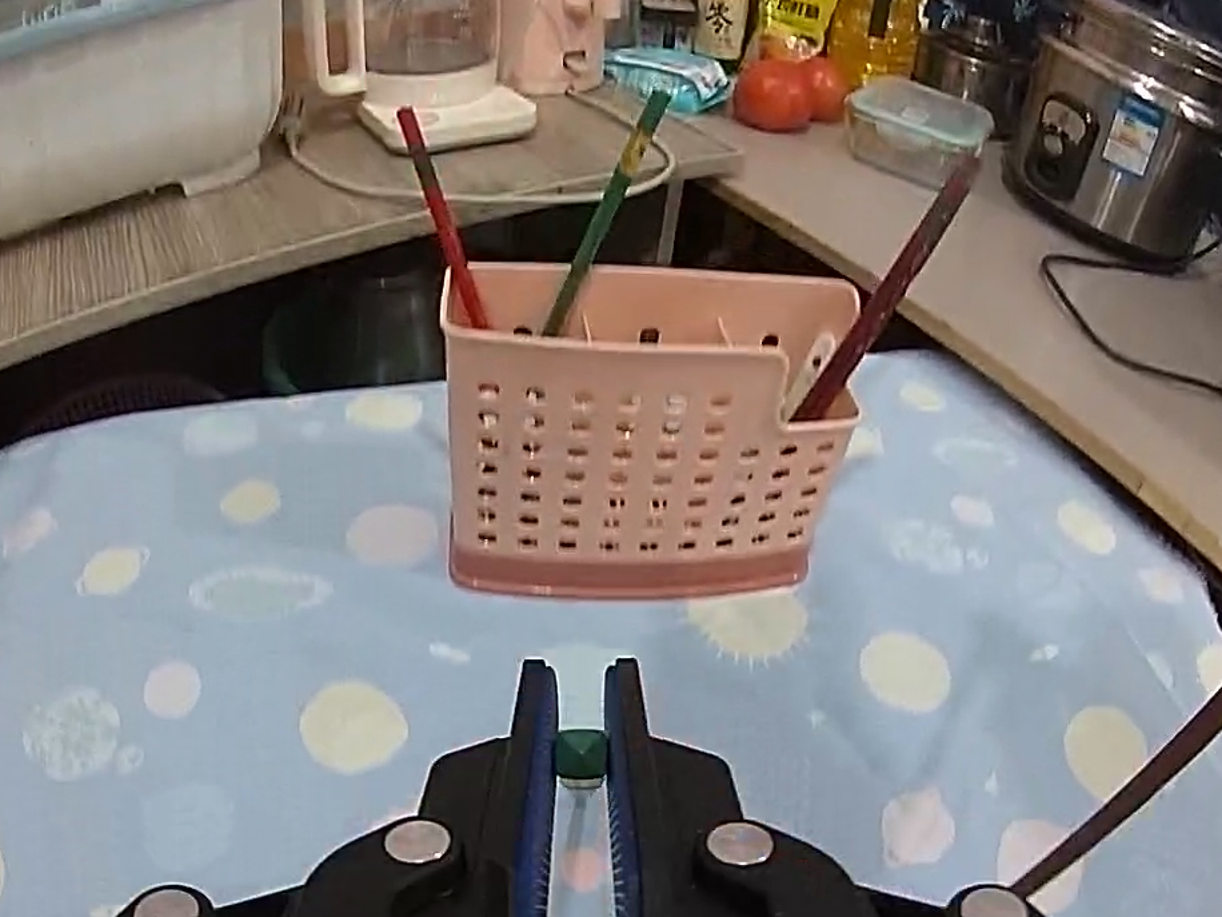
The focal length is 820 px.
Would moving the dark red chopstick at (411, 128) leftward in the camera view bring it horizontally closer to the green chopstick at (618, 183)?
no
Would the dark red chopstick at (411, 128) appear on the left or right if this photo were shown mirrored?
right
